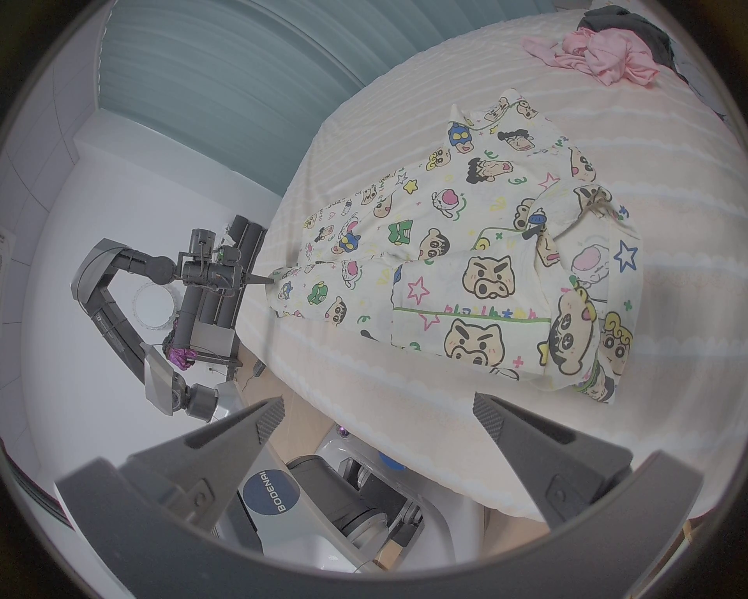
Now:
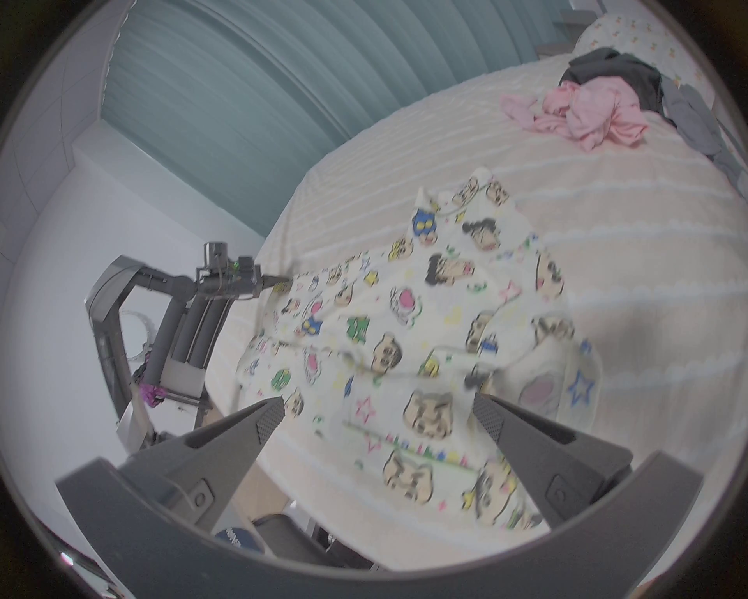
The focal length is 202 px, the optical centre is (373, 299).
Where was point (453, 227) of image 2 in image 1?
[488, 137]
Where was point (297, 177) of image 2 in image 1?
[312, 130]
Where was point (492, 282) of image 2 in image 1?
[531, 176]
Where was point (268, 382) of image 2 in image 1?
[305, 300]
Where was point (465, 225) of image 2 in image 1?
[500, 134]
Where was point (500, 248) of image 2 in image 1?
[535, 148]
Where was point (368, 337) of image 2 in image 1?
[412, 235]
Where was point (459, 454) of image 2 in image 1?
[526, 310]
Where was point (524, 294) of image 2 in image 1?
[562, 179]
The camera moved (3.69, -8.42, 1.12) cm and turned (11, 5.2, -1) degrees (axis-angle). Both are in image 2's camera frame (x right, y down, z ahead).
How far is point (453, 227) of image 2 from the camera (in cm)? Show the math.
Same point in image 1: (488, 137)
Lens distortion: too large to triangulate
Depth by eye ≈ 25.9 cm
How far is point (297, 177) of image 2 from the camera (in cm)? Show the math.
Same point in image 1: (312, 130)
Lens distortion: too large to triangulate
Depth by eye ≈ 148.0 cm
